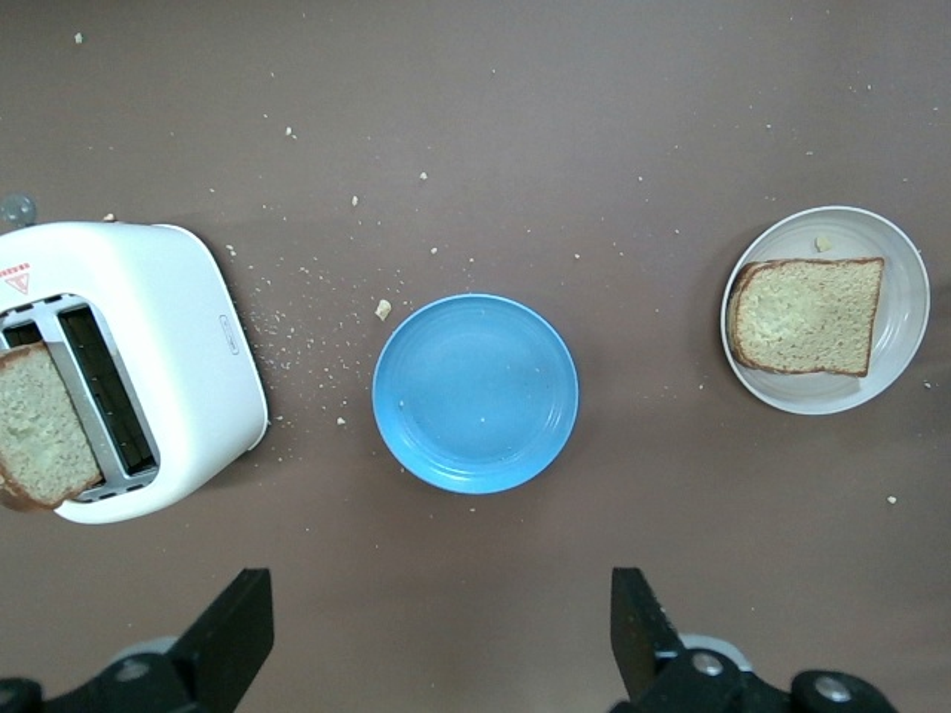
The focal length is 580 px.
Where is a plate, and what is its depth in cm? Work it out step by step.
Location: (902, 268)
Edges: (825, 207), (825, 415)
Apparent size = 415 − 207 = 208 px
Real size ≈ 19.8 cm
Distance from the camera = focal length × real size ÷ apparent size = 580 × 19.8 ÷ 208 = 55.2 cm
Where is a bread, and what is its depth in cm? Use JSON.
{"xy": [806, 315], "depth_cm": 53.6}
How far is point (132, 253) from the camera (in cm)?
42.3
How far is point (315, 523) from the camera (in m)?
0.602
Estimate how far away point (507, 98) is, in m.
0.525
